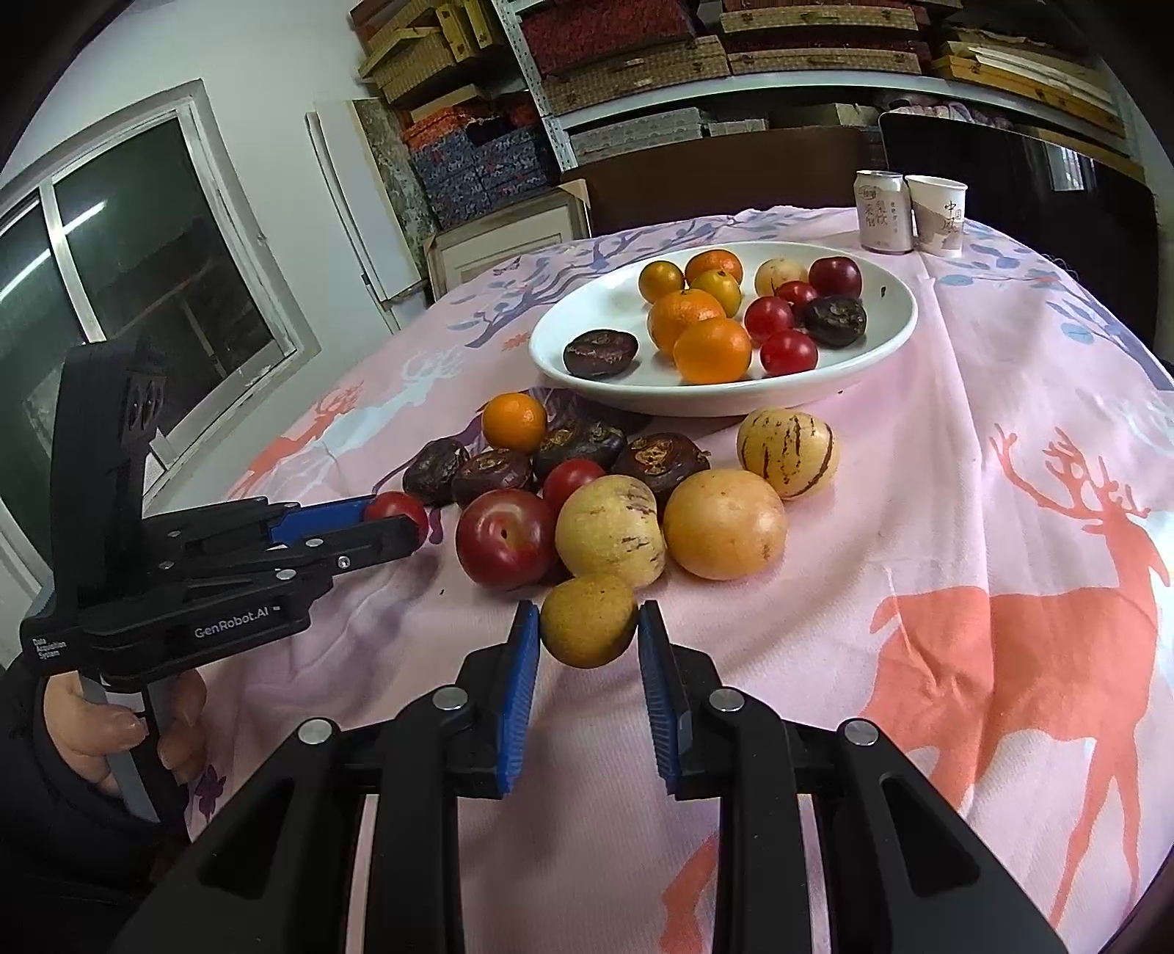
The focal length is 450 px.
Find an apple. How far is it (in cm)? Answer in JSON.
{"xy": [507, 528], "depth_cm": 16.3}
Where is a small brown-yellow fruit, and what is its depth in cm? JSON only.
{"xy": [588, 614], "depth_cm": 11.4}
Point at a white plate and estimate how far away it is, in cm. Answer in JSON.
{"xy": [890, 293], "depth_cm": 22.8}
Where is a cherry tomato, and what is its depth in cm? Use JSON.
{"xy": [789, 352], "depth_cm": 19.9}
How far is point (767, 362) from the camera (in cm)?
20.8
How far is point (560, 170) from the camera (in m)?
1.158
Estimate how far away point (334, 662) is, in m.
0.175
